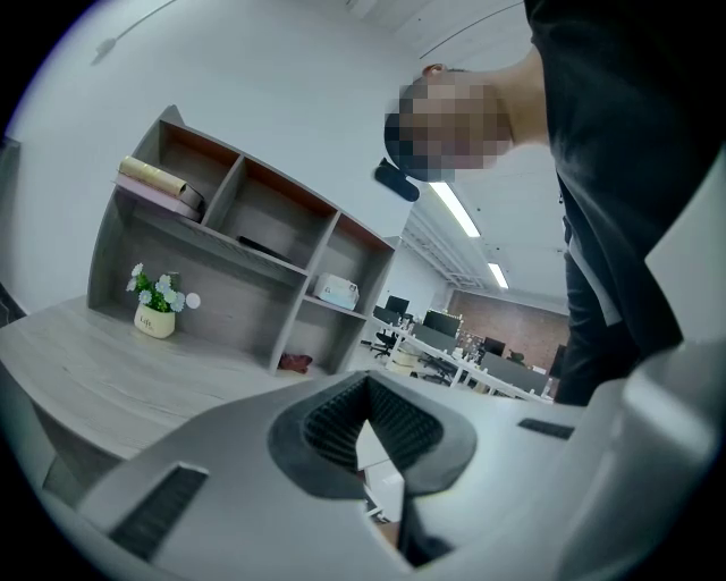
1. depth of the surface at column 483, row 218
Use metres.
2.12 m.
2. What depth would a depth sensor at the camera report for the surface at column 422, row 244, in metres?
3.70 m.
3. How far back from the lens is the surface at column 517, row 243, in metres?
2.16 m.
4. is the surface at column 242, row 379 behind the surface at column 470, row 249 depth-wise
No.
